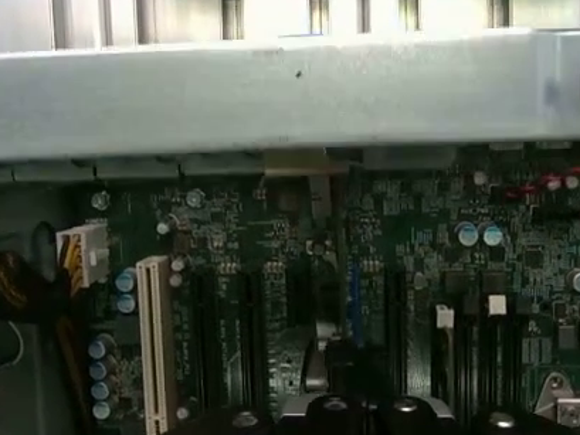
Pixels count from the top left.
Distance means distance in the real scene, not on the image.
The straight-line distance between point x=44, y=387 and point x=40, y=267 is 1.9 inches.
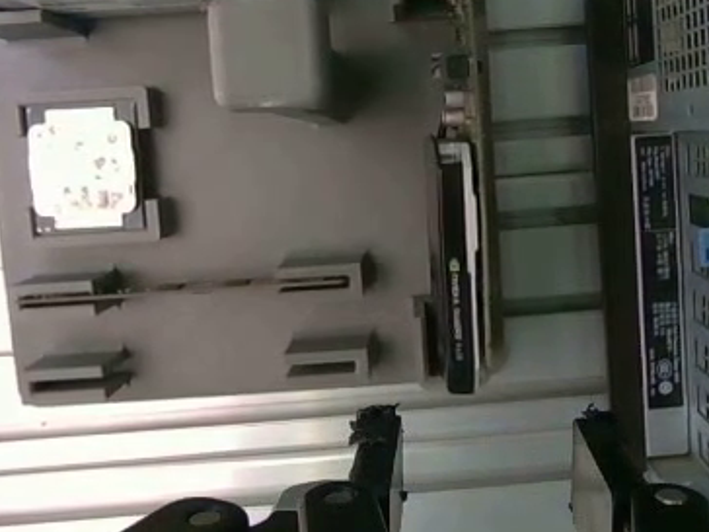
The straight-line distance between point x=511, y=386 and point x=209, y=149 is 6.8 inches.
